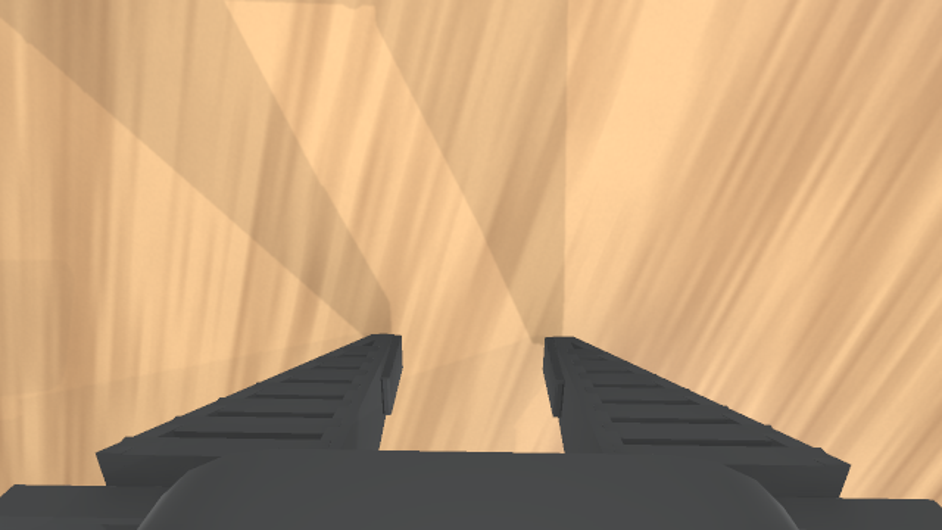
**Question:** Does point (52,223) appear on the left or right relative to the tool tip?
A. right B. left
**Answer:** B

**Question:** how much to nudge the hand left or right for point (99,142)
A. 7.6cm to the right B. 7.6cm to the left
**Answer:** B

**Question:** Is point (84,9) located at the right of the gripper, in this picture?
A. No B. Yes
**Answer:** A

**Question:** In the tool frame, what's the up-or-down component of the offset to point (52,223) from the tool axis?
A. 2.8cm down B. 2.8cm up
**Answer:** B

